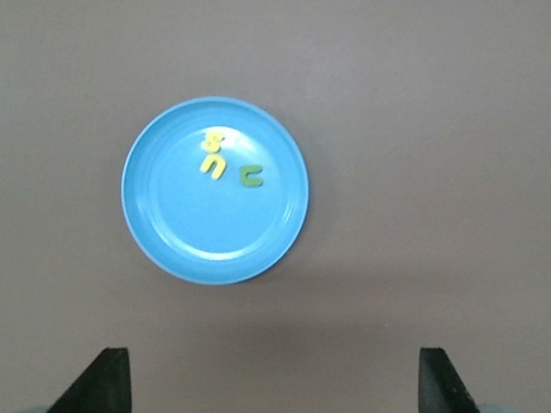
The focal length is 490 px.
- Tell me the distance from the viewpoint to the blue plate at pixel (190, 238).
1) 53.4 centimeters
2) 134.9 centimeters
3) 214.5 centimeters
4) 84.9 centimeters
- 1
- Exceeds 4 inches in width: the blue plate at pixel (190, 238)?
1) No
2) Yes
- 2
